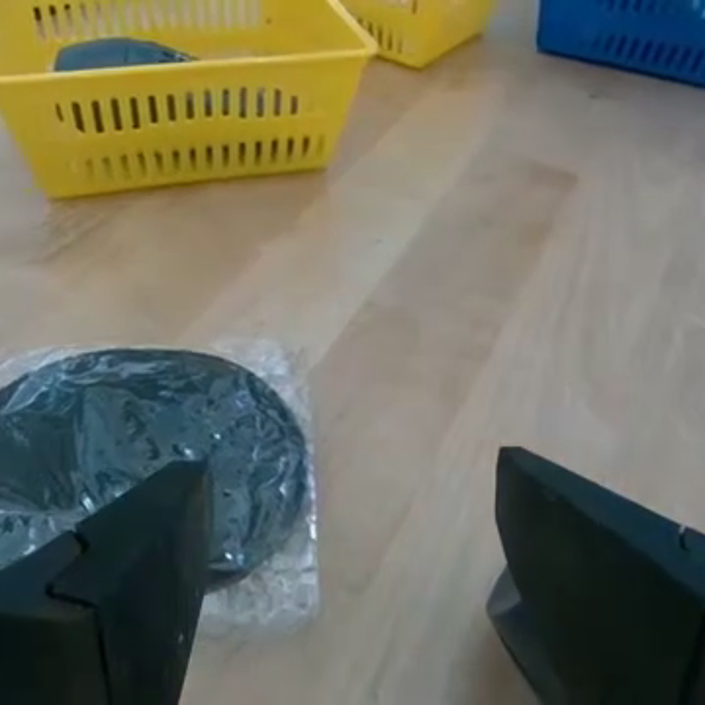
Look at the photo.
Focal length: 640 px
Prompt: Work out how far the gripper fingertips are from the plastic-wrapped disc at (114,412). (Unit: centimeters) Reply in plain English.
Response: Roughly 9.8 centimeters.

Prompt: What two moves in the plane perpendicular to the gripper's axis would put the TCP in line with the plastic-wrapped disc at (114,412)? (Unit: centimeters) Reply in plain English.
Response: Move the gripper 6.2 centimeters left and 2.2 centimeters down.

